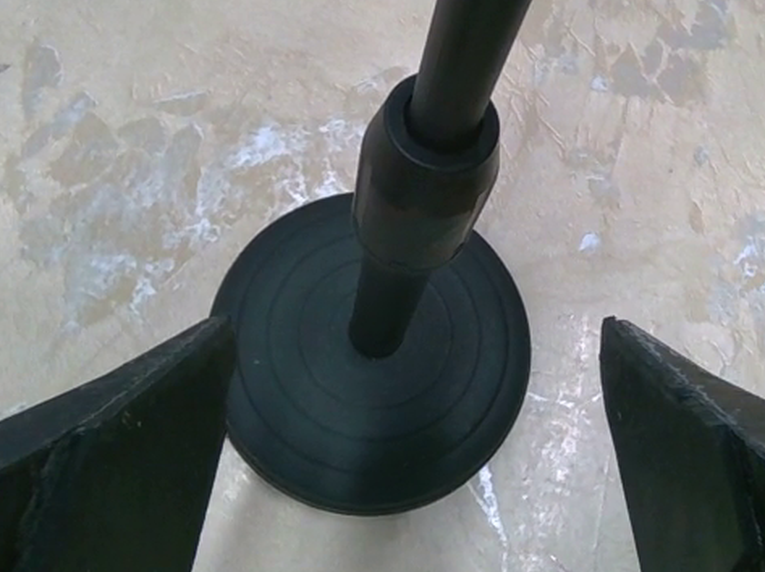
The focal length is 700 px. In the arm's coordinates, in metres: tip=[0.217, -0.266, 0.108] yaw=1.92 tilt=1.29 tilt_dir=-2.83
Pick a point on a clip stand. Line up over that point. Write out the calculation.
Clip stand: at (369, 299)
Where the gripper would land: (391, 414)
Offset right in the image ≈ -0.009 m
Offset up in the image ≈ 0.022 m
Image right, in the arm's axes = (cos(yaw), sin(yaw)) = (cos(1.92), sin(1.92)) = (-0.342, 0.940)
Image up, in the arm's axes = (-sin(yaw), cos(yaw)) = (-0.940, -0.342)
Move = offset right * image right + offset up * image up = -0.009 * (-0.342, 0.940) + 0.022 * (-0.940, -0.342) = (-0.018, -0.016) m
Goal = tip + move = (0.217, -0.266) + (-0.018, -0.016) = (0.199, -0.282) m
Length of the move = sqrt((-0.018)^2 + (-0.016)^2) = 0.024 m
Lined up before moving (within 0.02 m)? 0.024 >= 0.02, so no
